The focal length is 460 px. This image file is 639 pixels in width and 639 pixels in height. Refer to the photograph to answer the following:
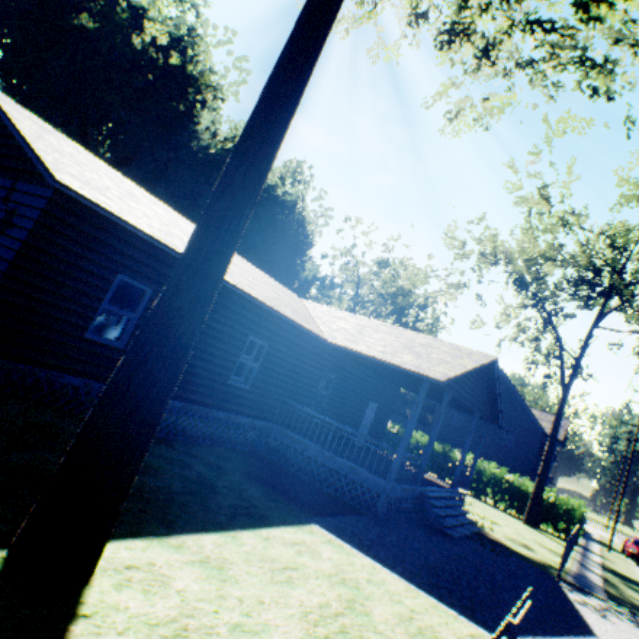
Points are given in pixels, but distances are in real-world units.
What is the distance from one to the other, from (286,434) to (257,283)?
5.30 metres

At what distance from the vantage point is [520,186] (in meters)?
27.0

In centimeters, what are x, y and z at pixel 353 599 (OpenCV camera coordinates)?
(60, 460, 814)

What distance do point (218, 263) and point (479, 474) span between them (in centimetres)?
3250

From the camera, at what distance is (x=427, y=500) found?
653 inches

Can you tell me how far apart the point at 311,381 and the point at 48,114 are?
41.8m

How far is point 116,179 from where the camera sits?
1389 cm

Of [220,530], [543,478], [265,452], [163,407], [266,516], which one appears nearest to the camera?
[163,407]

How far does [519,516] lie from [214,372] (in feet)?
86.0

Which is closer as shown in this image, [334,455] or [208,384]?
[208,384]

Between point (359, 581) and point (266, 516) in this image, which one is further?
point (266, 516)

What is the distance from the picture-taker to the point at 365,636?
7034 millimetres

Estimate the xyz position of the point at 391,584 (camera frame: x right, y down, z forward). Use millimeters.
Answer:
(1443, 5139, 9523)

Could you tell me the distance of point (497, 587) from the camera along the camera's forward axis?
40.7 feet

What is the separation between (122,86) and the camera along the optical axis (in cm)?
3538

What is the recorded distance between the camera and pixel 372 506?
16045 millimetres

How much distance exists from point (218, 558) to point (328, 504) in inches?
262

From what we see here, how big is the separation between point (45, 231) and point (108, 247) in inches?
52.2

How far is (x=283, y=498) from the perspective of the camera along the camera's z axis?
1247cm

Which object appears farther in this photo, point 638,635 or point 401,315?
point 401,315

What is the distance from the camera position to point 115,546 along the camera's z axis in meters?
6.72

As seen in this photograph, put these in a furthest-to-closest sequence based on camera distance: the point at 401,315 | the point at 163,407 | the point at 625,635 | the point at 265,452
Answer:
the point at 401,315
the point at 265,452
the point at 625,635
the point at 163,407

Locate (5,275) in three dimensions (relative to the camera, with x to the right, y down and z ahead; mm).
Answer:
(-5960, -888, 9222)
